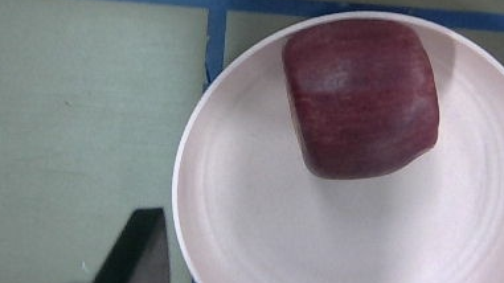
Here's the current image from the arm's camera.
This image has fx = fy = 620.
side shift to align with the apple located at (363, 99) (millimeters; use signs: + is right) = 9
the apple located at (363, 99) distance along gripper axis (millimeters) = 100
